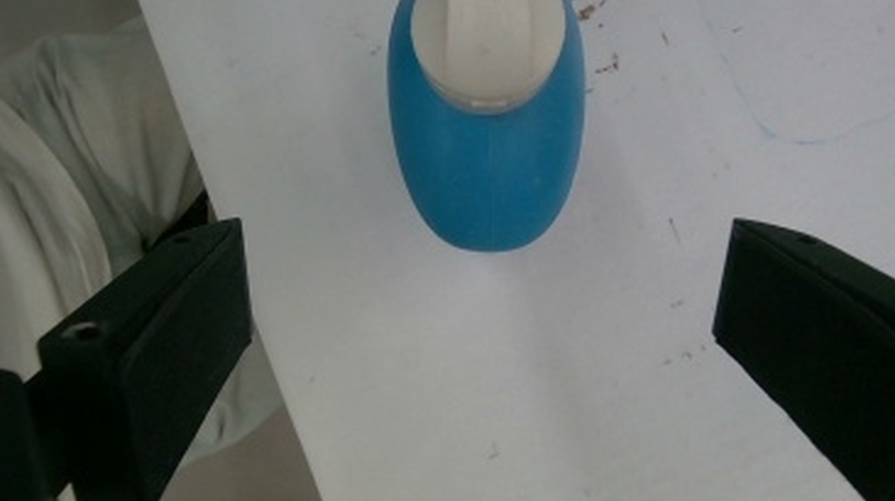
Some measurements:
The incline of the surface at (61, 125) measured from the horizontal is 16°.
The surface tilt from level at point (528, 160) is 42°.
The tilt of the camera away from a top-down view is 3°.
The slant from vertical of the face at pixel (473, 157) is 51°.
